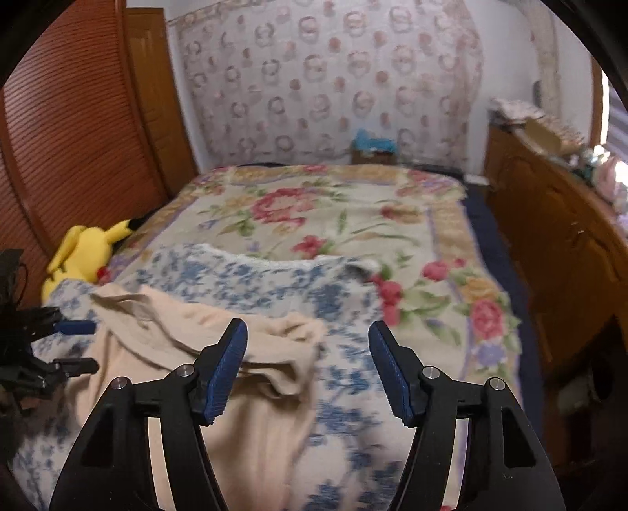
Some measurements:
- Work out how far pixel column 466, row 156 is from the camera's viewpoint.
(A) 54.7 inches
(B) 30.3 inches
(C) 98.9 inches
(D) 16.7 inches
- A
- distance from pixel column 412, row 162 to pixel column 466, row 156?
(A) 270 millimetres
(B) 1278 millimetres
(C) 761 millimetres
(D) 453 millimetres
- D
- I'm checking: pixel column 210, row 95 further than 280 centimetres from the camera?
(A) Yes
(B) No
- B
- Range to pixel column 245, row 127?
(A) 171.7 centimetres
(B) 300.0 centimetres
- A
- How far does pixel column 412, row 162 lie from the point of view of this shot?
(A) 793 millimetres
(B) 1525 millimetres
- B
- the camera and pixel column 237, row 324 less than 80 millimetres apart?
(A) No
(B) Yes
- A
